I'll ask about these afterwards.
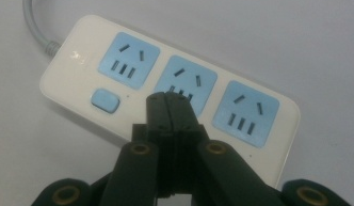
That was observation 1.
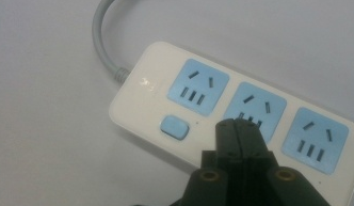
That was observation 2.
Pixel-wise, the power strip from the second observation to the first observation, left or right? Left.
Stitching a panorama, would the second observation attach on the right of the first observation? No.
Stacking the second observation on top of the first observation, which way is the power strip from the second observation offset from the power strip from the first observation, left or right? Right.
